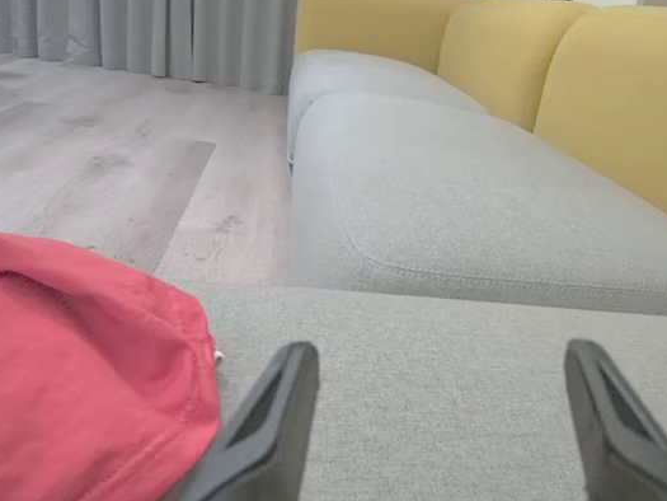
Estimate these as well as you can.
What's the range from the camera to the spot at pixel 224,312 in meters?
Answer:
0.39 m.
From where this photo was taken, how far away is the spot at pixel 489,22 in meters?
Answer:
2.14 m.
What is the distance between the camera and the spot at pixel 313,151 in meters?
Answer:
1.14 m.
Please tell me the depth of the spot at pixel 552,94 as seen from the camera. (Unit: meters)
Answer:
1.58 m.
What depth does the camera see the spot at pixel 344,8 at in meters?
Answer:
2.78 m.
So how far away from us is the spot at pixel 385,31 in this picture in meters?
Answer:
2.79 m.
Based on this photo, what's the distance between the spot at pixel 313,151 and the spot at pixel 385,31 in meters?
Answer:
1.84 m.
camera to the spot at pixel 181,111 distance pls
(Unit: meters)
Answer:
2.86 m.
